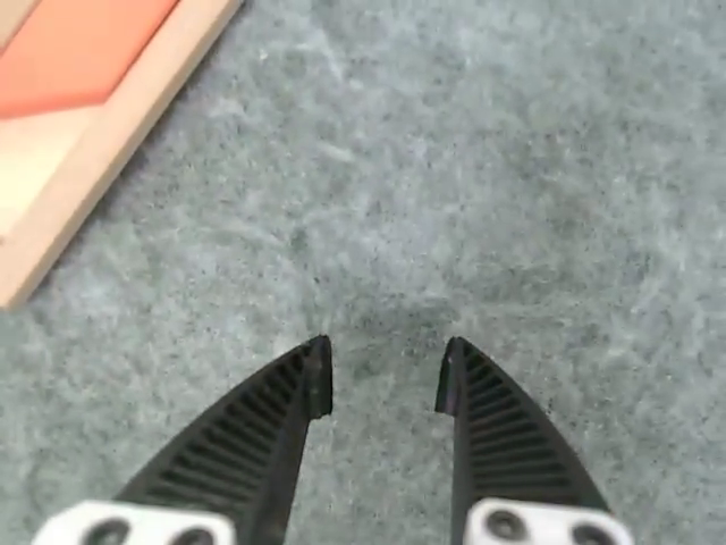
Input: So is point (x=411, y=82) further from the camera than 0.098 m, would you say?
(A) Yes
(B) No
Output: A
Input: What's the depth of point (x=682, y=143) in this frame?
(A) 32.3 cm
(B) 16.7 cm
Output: B
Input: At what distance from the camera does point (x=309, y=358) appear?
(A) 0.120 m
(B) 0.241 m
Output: A
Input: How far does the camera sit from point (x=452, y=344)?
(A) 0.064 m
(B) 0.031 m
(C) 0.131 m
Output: C
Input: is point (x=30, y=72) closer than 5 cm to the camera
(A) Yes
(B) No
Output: B
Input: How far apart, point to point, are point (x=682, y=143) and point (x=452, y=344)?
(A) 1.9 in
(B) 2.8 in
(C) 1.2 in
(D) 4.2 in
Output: D
